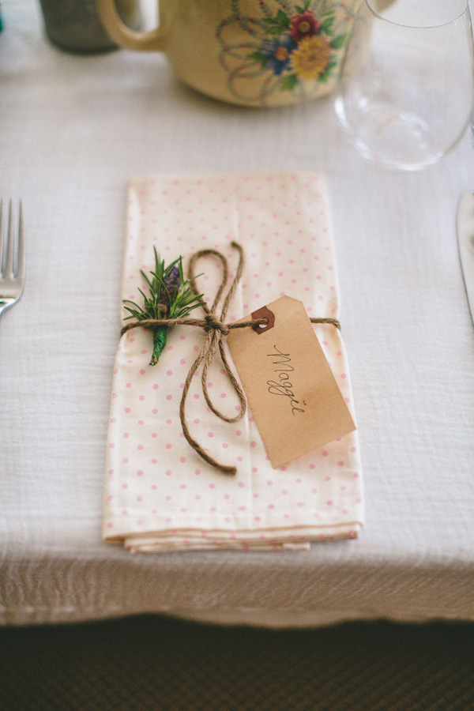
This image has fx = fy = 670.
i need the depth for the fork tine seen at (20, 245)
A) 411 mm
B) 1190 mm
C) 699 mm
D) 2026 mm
A
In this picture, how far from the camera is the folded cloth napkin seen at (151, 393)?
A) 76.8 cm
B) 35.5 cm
B
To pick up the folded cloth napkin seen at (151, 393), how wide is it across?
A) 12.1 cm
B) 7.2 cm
A
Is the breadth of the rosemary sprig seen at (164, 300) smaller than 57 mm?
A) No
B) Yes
B
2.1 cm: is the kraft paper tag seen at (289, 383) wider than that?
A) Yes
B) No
A
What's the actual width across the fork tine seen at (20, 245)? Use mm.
3 mm
